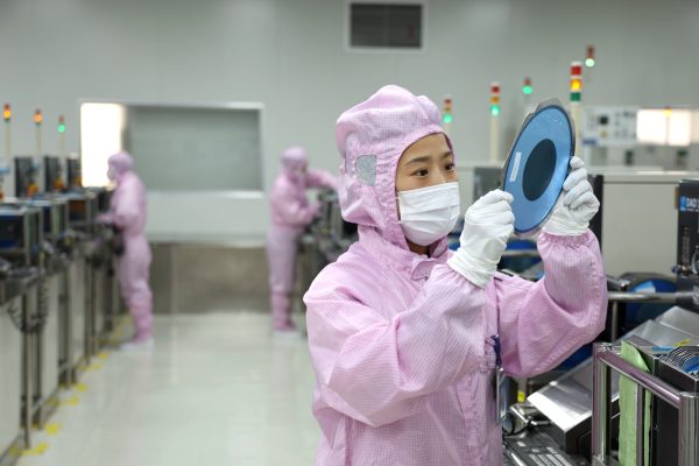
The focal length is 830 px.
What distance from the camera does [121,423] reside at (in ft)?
15.0

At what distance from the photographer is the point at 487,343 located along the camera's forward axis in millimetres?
1594

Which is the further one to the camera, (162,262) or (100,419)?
(162,262)

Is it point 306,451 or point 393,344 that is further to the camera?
point 306,451

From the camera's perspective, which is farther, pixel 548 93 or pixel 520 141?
pixel 548 93

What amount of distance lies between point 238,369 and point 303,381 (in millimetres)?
534

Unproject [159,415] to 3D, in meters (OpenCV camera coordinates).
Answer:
(-1.08, 1.03, 4.71)

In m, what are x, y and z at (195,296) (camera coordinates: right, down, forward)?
(-1.37, 0.56, 7.41)

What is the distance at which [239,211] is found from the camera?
775cm

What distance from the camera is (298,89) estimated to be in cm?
774

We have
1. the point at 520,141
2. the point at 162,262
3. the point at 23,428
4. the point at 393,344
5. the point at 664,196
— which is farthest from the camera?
the point at 162,262

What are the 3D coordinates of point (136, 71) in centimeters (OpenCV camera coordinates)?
(-193, -147, 758)

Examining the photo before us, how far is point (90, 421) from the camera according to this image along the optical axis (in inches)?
181

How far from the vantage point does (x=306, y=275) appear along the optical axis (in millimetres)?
7395

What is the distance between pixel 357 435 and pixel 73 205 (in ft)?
15.3

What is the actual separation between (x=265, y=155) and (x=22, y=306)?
401 cm

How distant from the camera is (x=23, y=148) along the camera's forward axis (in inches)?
297

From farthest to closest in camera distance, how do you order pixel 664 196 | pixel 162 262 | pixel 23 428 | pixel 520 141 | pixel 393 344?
pixel 162 262 → pixel 23 428 → pixel 664 196 → pixel 520 141 → pixel 393 344

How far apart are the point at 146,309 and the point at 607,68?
485 cm

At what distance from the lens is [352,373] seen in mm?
1347

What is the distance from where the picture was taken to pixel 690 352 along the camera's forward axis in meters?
1.34

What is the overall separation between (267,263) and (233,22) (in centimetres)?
224

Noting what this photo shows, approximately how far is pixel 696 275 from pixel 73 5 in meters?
6.82
